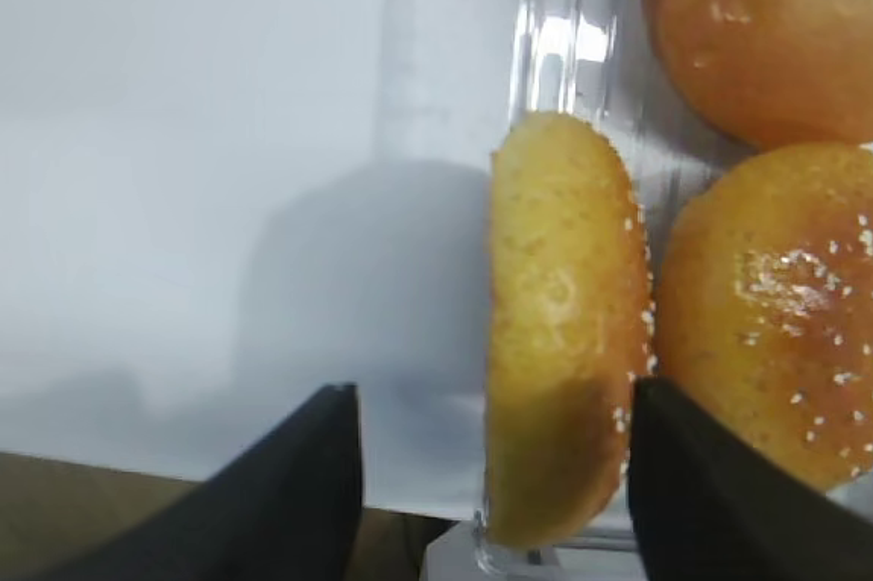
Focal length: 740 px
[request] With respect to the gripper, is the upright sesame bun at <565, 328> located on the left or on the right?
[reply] right
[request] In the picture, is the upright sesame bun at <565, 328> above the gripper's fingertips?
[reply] yes
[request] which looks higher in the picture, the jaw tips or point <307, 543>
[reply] the jaw tips
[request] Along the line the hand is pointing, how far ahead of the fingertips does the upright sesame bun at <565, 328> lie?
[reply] 0.5 inches
